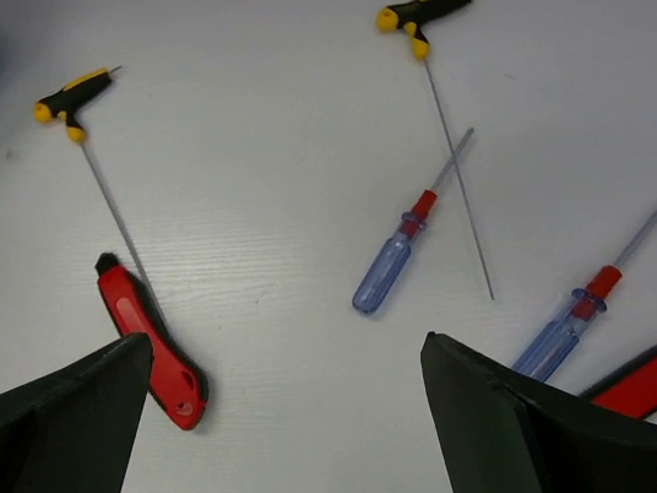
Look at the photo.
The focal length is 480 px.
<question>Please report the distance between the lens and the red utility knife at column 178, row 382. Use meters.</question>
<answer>Roughly 0.349 m</answer>
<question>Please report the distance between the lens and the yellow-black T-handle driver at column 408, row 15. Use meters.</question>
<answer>Roughly 0.386 m</answer>
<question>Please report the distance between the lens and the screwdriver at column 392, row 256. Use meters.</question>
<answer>Roughly 0.351 m</answer>
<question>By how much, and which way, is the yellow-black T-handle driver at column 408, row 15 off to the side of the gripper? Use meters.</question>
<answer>Right by 0.098 m</answer>
